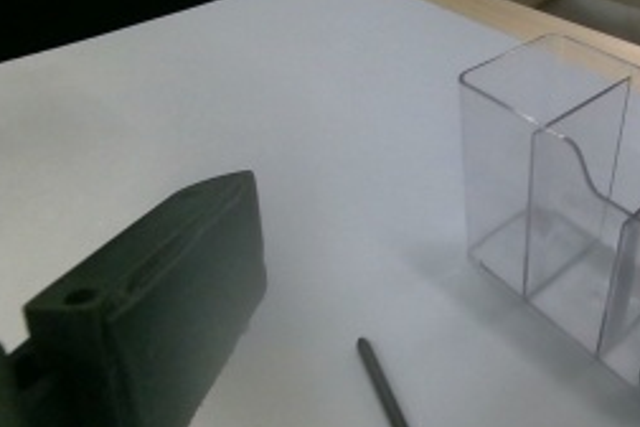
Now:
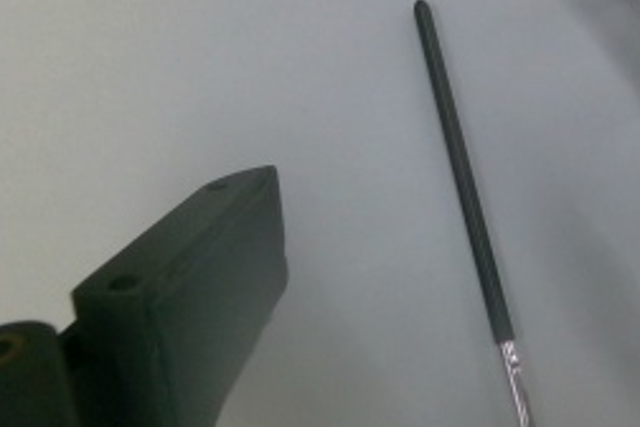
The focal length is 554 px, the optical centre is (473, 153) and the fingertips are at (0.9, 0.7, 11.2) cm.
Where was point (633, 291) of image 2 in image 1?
out of view
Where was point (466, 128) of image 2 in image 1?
[413, 426]
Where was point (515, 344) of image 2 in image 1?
out of view
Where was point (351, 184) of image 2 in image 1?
out of view
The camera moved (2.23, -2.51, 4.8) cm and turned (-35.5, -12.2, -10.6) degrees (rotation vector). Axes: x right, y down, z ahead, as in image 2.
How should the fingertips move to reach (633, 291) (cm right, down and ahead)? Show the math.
Match in image 1: out of view, so can't triangulate
Depth by eye ~ 16.1 cm
Right of the camera = (x - centre x) * depth / focal length = (633 - 473) * 16.1 / 554 = 4.6 cm
Down from the camera = (y - centre y) * depth / focal length = (291 - 153) * 16.1 / 554 = 4.0 cm
From the fingertips = (right, down, depth) - fingertips = (4.6, 4.0, 16.1) - (0.9, 0.7, 11.2) = (3.7, 3.3, 4.9) cm
Is that point where the fingertips would close? no
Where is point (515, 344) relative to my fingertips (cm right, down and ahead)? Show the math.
Match in image 1: out of view, so can't triangulate
Depth by eye ~ 15.9 cm
Right of the camera = (x - centre x) * depth / focal length = (515 - 473) * 15.9 / 554 = 1.2 cm
Down from the camera = (y - centre y) * depth / focal length = (344 - 153) * 15.9 / 554 = 5.5 cm
From the fingertips = (right, down, depth) - fingertips = (1.2, 5.5, 15.9) - (0.9, 0.7, 11.2) = (0.3, 4.8, 4.7) cm
Is that point where the fingertips would close? no
